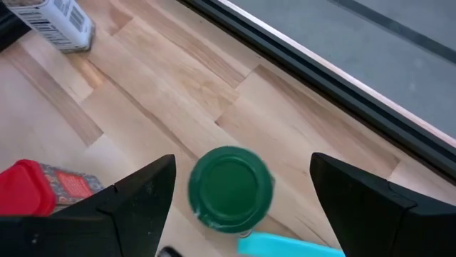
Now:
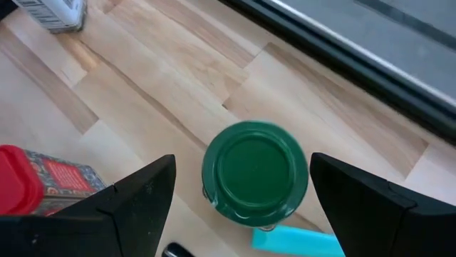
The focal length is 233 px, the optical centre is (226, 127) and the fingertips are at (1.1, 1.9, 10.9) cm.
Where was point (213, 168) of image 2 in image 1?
[197, 184]
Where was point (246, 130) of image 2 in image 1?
[227, 153]
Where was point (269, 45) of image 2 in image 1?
[259, 67]
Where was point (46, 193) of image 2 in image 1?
[58, 202]
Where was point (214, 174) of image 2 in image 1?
[198, 189]
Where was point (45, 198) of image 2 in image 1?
[57, 206]
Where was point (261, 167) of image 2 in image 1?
[236, 185]
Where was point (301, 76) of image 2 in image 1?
[286, 96]
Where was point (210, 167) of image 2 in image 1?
[195, 182]
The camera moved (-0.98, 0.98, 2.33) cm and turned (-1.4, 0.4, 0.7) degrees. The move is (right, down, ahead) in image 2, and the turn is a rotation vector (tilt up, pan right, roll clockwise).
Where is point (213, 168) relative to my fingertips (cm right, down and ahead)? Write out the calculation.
Same point in image 1: (197, 184)
Lens distortion: small
Without the rotation = (197, 184) rotated by (1.4, -0.4, -0.7) degrees = (196, 178)
Shift in x = 196 - 213 = -17 px
Pixels from centre = 196 - 226 = -30 px
Depth = (focal length · move right - pixels from centre · move ahead) / shift = (233 · (-0.98) - (-30) · 2.33) / (-17) = (-228.34 - (-69.9)) / (-17) = -158.44 / (-17) = 9.3 cm
Right of the camera = (x - centre x) · depth / focal length = (213 - 226) · 9.3 / 233 = -0.5 cm
Down from the camera = (y - centre y) · depth / focal length = (168 - 127) · 9.3 / 233 = 1.6 cm
From the fingertips = (right, down, depth) - fingertips = (-0.5, 1.6, 9.3) - (1.1, 1.9, 10.9) = (-1.6, -0.3, -1.6) cm
Between the fingers? yes
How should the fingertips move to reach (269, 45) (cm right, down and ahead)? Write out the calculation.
Same point in image 1: (259, 67)
Lens distortion: small
Without the rotation = (259, 67) rotated by (1.4, -0.4, -0.7) degrees = (257, 61)
Shift in y = 61 - 45 = 16 px
Pixels from centre = 61 - 127 = -66 px
Depth = (focal length · move down - pixels from centre · move ahead) / shift = (233 · 0.98 - (-66) · 2.33) / 16 = (228.34 - (-153.78)) / 16 = 382.12 / 16 = 23.9 cm
Right of the camera = (x - centre x) · depth / focal length = (269 - 226) · 23.9 / 233 = 4.4 cm
Down from the camera = (y - centre y) · depth / focal length = (45 - 127) · 23.9 / 233 = -8.4 cm
From the fingertips = (right, down, depth) - fingertips = (4.4, -8.4, 23.9) - (1.1, 1.9, 10.9) = (3.3, -10.3, 13.0) cm
Between the fingers? no
